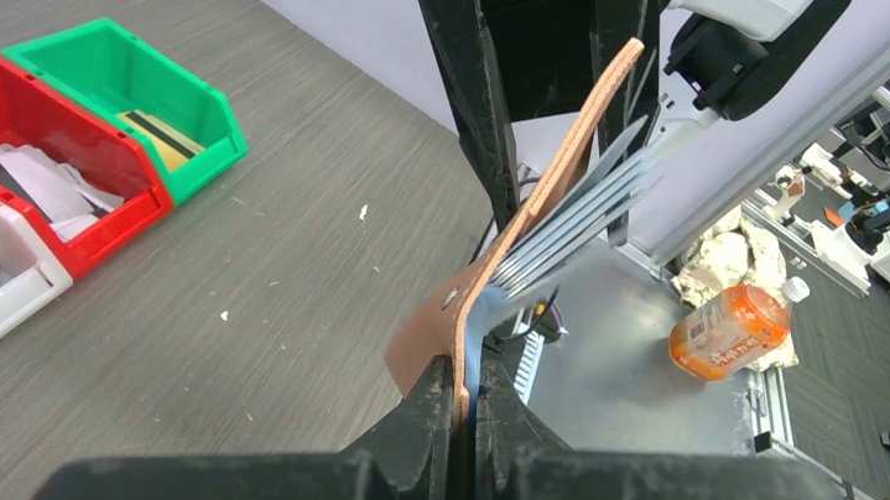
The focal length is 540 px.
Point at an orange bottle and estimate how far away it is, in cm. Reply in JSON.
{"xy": [738, 327], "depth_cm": 72.9}
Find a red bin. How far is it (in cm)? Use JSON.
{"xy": [5, 110], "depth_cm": 48.7}
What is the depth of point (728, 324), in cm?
73.7
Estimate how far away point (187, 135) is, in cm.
60.4
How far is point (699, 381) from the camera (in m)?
0.822
